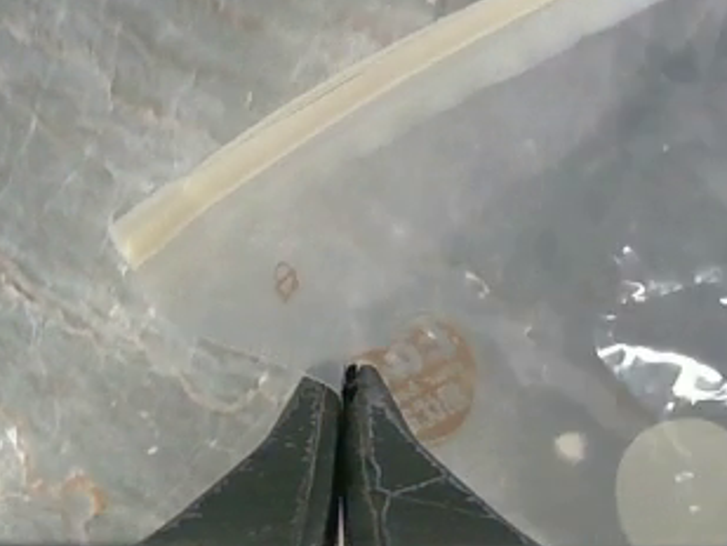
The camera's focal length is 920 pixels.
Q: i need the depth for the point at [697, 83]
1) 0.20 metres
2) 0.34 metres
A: 1) 0.20 metres
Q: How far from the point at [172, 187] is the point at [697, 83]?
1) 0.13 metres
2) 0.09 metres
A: 1) 0.13 metres
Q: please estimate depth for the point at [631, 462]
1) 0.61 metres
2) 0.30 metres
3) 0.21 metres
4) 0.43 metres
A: 3) 0.21 metres
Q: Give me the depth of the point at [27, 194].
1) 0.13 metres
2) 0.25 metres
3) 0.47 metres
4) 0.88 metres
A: 2) 0.25 metres
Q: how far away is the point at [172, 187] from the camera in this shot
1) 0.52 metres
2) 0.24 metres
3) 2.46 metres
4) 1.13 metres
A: 2) 0.24 metres
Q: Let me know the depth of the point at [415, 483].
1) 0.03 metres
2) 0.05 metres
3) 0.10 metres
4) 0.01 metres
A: 3) 0.10 metres
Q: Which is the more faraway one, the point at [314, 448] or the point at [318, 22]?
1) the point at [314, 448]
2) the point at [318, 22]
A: 2) the point at [318, 22]
